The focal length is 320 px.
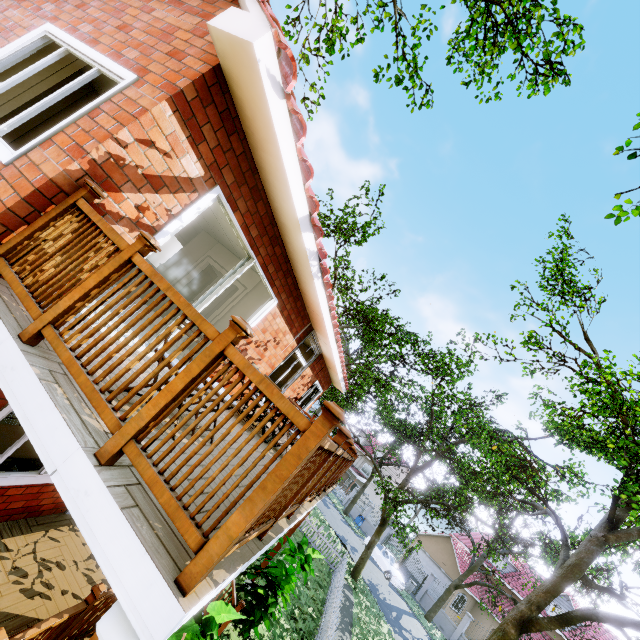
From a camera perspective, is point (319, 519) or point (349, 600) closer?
point (349, 600)

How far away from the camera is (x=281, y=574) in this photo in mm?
7699

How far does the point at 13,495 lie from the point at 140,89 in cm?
533

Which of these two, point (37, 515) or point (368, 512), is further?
point (368, 512)

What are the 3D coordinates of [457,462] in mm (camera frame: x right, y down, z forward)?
(8090, 8384, 18828)

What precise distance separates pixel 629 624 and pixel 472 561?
882 inches

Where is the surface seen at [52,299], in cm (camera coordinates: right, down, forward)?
(-193, -15, 231)

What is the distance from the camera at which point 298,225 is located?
4.44m

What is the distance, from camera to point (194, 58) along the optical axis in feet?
10.1

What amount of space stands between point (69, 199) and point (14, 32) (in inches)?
120

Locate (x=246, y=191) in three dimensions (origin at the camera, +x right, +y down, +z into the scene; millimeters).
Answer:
(-957, -1674, 4168)

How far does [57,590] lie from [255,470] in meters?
3.23

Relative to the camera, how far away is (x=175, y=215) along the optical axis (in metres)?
3.62

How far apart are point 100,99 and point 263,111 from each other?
4.83ft

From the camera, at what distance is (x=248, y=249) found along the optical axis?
4895mm

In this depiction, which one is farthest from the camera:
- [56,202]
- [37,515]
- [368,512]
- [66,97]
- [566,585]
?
[368,512]

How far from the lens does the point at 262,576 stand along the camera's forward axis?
7.57 meters

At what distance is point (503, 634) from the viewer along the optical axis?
8594 millimetres

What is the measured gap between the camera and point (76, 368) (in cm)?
203

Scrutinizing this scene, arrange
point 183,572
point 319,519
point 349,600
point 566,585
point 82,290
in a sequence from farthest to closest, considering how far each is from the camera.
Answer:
point 319,519 → point 349,600 → point 566,585 → point 82,290 → point 183,572

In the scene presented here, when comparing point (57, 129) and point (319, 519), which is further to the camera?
point (319, 519)

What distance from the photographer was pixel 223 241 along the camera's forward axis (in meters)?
9.37

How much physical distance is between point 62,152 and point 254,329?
4186 millimetres
